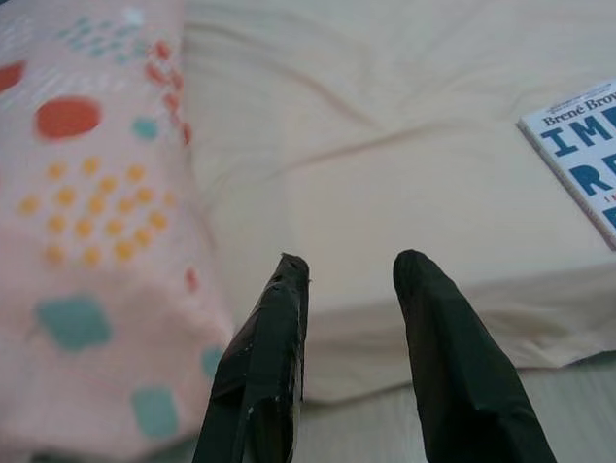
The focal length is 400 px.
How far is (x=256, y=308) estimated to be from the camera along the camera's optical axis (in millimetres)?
79

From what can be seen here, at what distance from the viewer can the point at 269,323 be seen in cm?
7.3

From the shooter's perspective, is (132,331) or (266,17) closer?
(132,331)

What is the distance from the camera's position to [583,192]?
1.419ft

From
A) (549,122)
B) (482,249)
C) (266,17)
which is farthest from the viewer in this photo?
(266,17)

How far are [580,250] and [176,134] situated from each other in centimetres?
44.4

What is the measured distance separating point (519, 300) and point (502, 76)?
1.071 ft

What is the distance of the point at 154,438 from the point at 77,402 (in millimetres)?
70

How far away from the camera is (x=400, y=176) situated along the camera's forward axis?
480 mm

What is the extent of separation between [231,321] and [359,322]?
136 mm

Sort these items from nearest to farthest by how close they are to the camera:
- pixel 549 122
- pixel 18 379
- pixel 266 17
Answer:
pixel 18 379 < pixel 549 122 < pixel 266 17

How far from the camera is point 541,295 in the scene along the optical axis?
0.414 meters

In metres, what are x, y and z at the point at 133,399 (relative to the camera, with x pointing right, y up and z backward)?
(-0.147, -0.141, -0.333)

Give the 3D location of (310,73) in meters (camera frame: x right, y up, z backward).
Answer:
(0.004, 0.239, -0.600)

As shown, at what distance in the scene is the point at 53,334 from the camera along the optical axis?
12.29 inches

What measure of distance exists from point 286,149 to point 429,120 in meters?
0.195

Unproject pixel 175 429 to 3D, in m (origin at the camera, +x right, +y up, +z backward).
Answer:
(-0.114, -0.170, -0.340)

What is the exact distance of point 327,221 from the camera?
17.95 inches

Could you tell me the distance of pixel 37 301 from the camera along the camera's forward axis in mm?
305

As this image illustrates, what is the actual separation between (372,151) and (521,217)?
0.190 m

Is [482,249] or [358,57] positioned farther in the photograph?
[358,57]

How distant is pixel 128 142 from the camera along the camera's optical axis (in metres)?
0.367

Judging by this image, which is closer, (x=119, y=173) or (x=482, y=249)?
(x=119, y=173)
